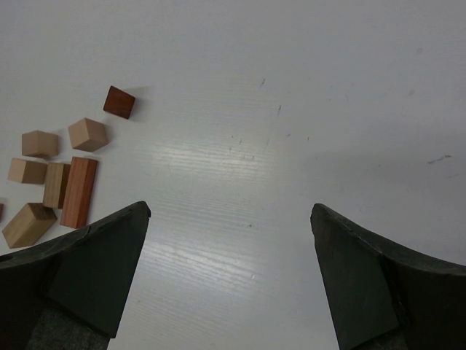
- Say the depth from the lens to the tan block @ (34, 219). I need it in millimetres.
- Close to 359 millimetres.
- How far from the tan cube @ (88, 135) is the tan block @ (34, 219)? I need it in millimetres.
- Roughly 131 millimetres in a straight line.
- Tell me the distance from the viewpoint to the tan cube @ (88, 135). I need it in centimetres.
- Roughly 34.2 centimetres.
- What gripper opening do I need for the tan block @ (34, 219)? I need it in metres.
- I'd say 0.042 metres.
